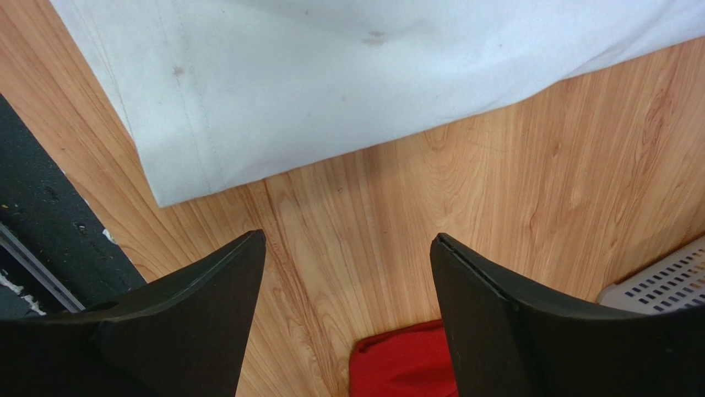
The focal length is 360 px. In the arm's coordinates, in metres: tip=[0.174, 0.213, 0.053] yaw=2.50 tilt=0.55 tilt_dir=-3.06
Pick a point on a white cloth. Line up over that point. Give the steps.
White cloth: pixel (258, 86)
Going straight down, the gripper lands at: (312, 193)
Gap right in the picture ≈ -0.023 m
Gap up in the picture ≈ 0.059 m
Picture right, in the arm's axes = (cos(yaw), sin(yaw)) = (cos(2.50), sin(2.50)) = (-0.801, 0.598)
Picture up, in the arm's axes = (-sin(yaw), cos(yaw)) = (-0.598, -0.801)
Move = gap right × picture right + gap up × picture up = -0.023 × (-0.801, 0.598) + 0.059 × (-0.598, -0.801) = (-0.017, -0.061) m
Goal = tip + move = (0.174, 0.213) + (-0.017, -0.061) = (0.157, 0.152) m
Distance to move = √((-0.017)² + (-0.061)²) = 0.063 m
Already lined up (within 0.02 m)? 0.063 ≥ 0.02, so no
